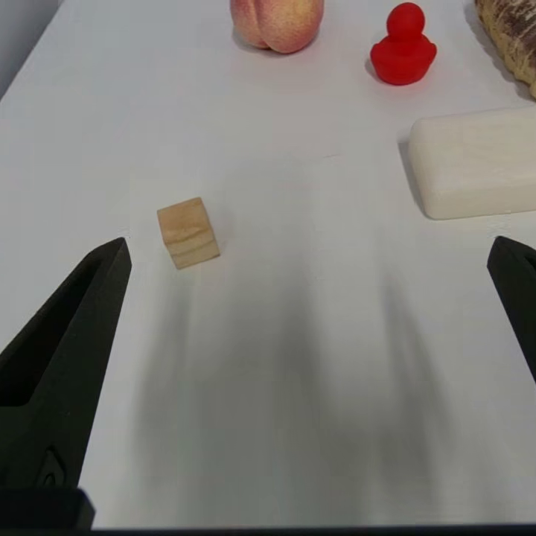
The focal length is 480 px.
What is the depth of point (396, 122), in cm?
31.7
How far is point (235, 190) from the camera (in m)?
0.296
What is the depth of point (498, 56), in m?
0.350
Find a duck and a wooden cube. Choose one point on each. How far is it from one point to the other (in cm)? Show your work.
Duck: pixel (404, 46), depth: about 32.8 cm
Wooden cube: pixel (187, 232), depth: about 24.4 cm
Gap across the image: about 19.0 cm
Depth gap = 32.8 - 24.4 = 8.4 cm
Distance = sqrt(gap across the image^2 + depth gap^2) = sqrt(19.0^2 + 8.4^2) = 20.8 cm
